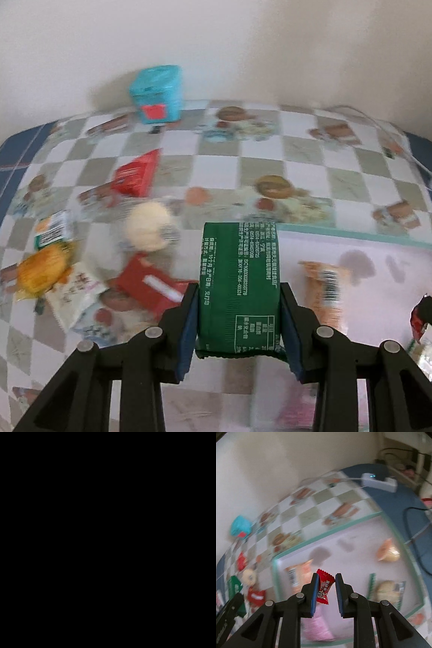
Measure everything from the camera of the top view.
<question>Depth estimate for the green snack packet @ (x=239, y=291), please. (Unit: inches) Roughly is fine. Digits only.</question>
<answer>4</answer>
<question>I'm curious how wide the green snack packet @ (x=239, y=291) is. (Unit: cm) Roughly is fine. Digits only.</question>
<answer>4</answer>
